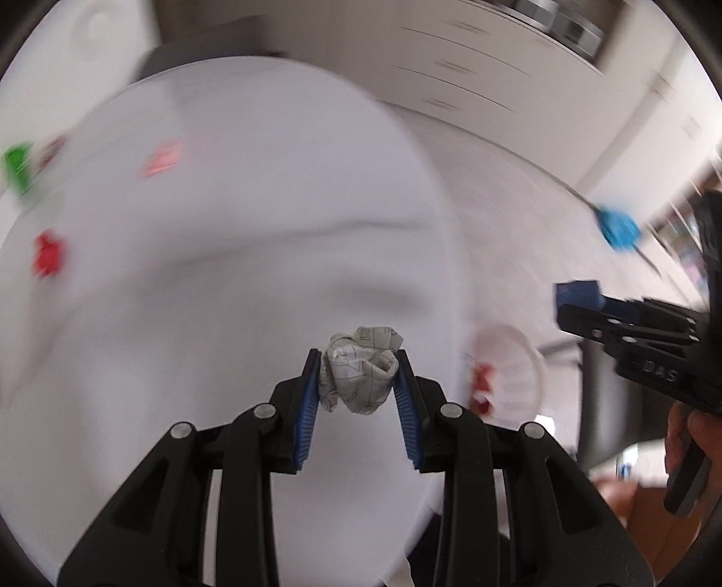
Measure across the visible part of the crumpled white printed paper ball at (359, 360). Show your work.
Real size: about 3.9 cm
Edges: (352, 412), (365, 326)
Size in pixels = sqrt((365 - 352)^2 + (412 - 326)^2) = 87 px
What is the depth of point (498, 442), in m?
0.065
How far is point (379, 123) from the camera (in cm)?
35.1
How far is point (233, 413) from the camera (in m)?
0.195
